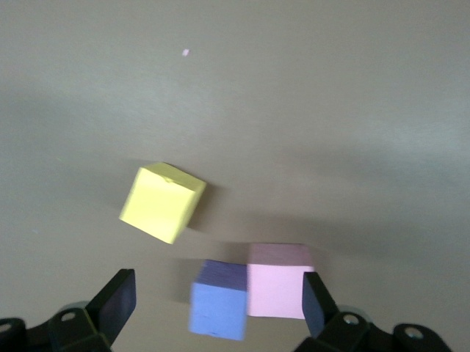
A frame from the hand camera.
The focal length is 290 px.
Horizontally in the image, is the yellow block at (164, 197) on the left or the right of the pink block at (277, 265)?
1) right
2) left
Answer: 2)
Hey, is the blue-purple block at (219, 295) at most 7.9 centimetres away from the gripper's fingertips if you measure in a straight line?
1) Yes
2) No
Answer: 2)
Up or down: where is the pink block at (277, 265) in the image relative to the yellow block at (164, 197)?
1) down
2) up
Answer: 1)
